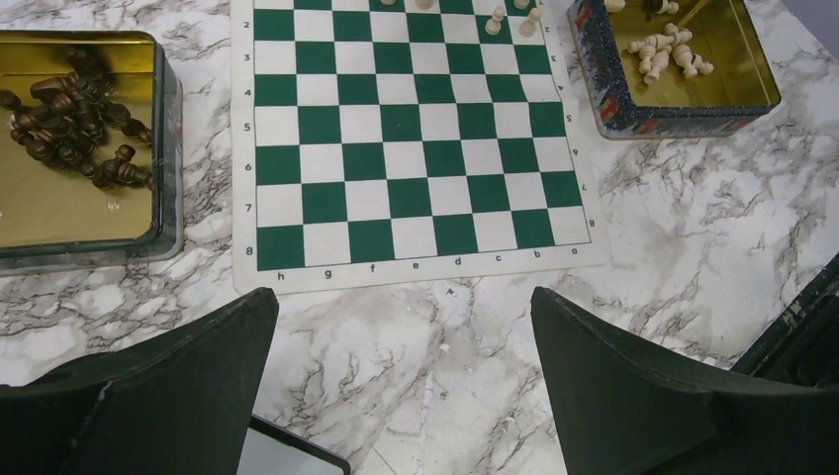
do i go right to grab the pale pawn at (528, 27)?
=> yes
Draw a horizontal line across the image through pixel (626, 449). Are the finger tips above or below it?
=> above
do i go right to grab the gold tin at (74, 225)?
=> no
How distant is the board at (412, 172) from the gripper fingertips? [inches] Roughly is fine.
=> around 10 in
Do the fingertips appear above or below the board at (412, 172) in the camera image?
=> below
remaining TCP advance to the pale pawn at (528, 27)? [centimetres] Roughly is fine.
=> around 38 cm
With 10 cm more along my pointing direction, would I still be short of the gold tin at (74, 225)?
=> yes
